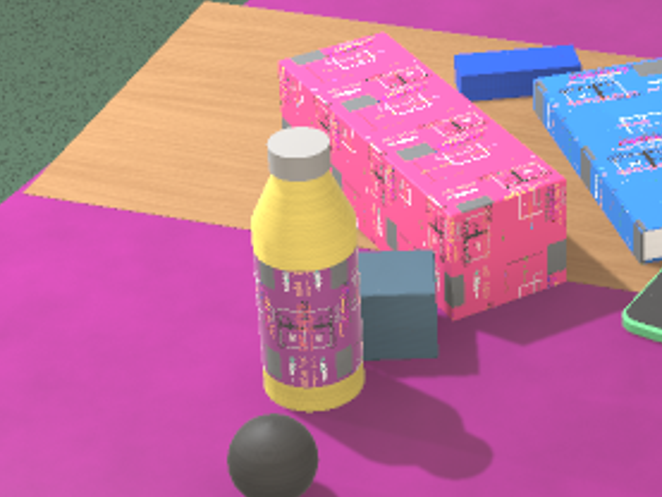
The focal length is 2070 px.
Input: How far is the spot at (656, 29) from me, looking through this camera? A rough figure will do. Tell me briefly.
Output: Roughly 1381 millimetres.
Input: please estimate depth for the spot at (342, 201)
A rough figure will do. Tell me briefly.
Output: Estimated at 1007 millimetres.
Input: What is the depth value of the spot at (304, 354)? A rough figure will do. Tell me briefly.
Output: 1031 millimetres or so.
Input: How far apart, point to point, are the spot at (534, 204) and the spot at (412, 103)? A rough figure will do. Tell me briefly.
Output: I get 116 millimetres.
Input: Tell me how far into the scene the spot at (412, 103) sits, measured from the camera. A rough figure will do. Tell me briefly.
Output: I'd estimate 1173 millimetres.
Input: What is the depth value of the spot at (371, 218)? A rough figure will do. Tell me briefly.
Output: Its depth is about 1167 millimetres.
